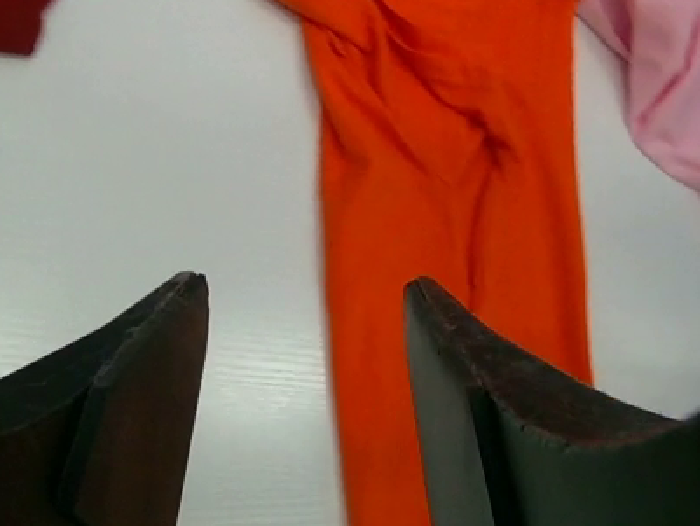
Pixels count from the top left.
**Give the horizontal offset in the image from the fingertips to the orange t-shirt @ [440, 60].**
0.086 m right.

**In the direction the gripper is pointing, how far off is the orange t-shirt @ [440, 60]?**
0.313 m.

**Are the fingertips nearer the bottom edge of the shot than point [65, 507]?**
No.

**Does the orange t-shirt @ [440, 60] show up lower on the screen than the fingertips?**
No.

